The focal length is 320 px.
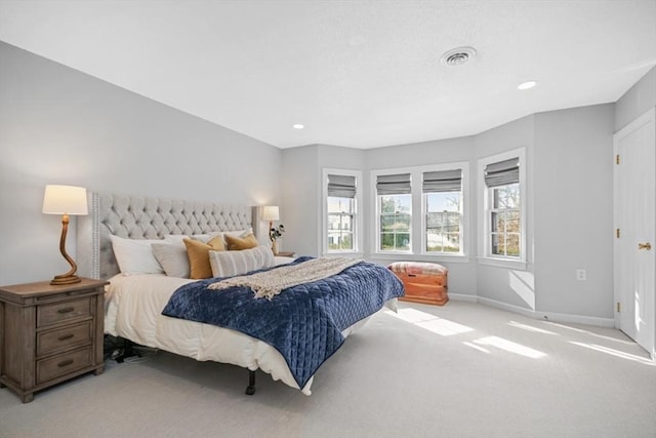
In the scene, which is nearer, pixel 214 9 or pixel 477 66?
pixel 214 9

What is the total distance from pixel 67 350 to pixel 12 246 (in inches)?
37.5

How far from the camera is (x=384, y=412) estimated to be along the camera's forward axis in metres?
2.02

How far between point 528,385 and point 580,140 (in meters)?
3.12

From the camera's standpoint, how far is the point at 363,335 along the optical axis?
346 cm

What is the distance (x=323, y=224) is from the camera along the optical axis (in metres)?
5.52

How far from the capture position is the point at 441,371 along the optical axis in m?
2.59

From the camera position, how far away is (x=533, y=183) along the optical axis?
13.6ft

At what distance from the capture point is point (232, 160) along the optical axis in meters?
4.72

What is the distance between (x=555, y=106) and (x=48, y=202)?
5269mm

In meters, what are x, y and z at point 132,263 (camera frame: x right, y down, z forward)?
(-1.83, 0.41, 2.97)

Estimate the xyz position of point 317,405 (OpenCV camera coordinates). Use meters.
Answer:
(-0.07, 1.24, 2.11)

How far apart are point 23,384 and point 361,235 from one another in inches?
181

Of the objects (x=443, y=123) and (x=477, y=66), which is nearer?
(x=477, y=66)

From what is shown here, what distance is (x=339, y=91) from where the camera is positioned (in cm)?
336

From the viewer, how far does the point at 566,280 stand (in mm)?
3953

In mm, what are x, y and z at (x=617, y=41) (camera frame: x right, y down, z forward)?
(2247, -1376, 2455)

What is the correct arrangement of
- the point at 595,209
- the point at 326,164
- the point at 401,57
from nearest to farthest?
the point at 401,57 → the point at 595,209 → the point at 326,164

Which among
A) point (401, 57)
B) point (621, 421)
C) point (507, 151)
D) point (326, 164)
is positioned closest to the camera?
point (621, 421)

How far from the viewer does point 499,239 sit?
4770 mm

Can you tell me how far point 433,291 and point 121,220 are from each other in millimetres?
4182

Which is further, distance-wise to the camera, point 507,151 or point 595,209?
point 507,151

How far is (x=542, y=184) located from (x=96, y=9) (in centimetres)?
481
